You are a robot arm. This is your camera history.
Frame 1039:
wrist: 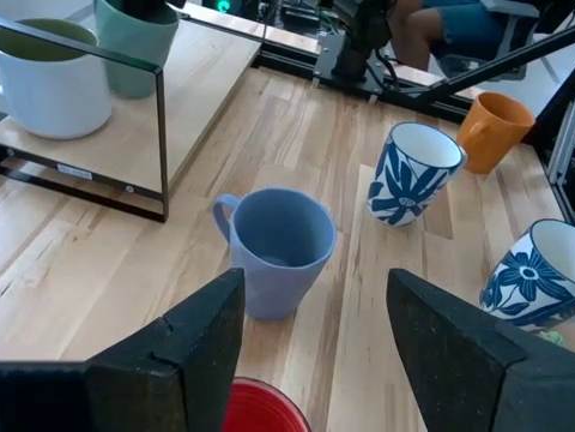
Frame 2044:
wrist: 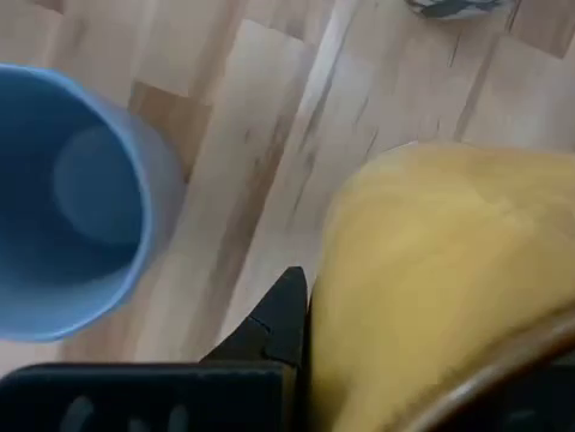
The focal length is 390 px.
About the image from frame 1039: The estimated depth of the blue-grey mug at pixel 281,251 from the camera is 0.393 m.
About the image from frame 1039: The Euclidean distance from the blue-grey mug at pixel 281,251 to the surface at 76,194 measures 0.235 m.
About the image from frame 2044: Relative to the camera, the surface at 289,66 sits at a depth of 0.211 m.
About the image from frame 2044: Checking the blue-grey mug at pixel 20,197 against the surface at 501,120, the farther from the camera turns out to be the surface at 501,120.
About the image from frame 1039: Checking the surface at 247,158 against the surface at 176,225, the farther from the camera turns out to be the surface at 247,158.
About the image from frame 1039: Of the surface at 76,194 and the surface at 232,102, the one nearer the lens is the surface at 76,194.
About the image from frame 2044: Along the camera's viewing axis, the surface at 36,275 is 0.153 m out.
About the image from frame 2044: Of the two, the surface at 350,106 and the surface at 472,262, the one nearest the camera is the surface at 472,262.
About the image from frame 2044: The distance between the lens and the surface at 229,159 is 0.217 m.
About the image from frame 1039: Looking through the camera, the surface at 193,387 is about 0.060 m away.
